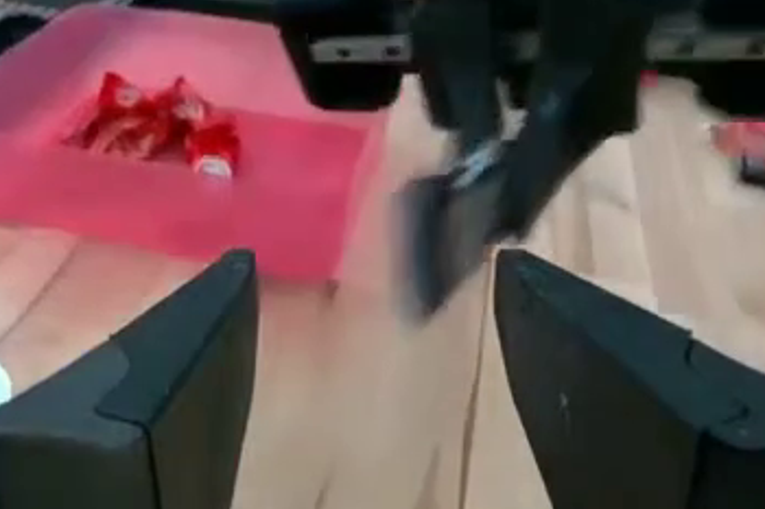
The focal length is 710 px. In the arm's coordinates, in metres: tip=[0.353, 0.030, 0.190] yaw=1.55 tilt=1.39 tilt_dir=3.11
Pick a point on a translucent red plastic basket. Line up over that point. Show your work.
Translucent red plastic basket: pixel (33, 182)
Going straight down, the gripper lands: below the picture
Error right in the picture: about -0.160 m
Error up in the picture: about 0.245 m
Picture right, in the arm's axes = (cos(yaw), sin(yaw)) = (cos(1.55), sin(1.55)) = (0.021, 1.000)
Picture up, in the arm's axes = (-sin(yaw), cos(yaw)) = (-1.000, 0.021)
Move = error right * picture right + error up * picture up = -0.160 * (0.021, 1.000) + 0.245 * (-1.000, 0.021) = (-0.248, -0.155) m
New position = tip + move = (0.353, 0.030) + (-0.248, -0.155) = (0.105, -0.125) m
Distance to move = sqrt((-0.248)^2 + (-0.155)^2) = 0.292 m
Already lined up (within 0.02 m)? 0.292 >= 0.02, so no
